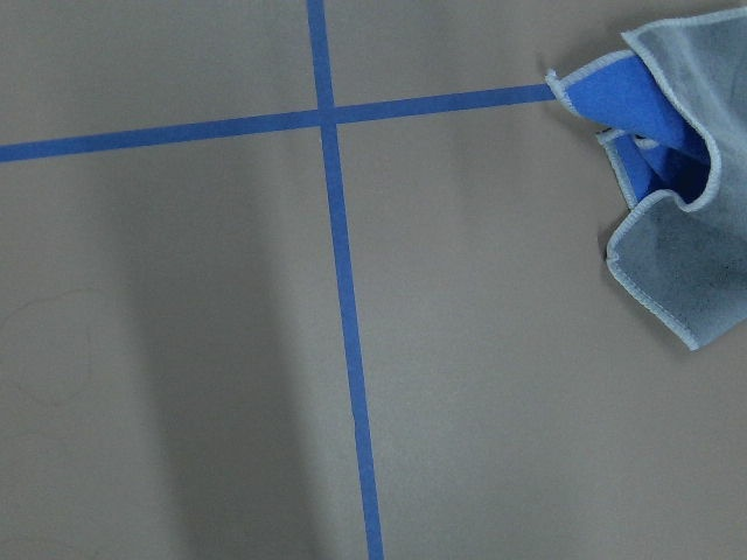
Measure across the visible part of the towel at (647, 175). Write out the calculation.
Real size ≈ 16.2 cm
Edge pixels: (647, 25), (647, 307)
Size in the image = 307 - 25 = 282 px
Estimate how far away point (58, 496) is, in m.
0.36
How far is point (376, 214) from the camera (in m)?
0.34
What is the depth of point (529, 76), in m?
0.33
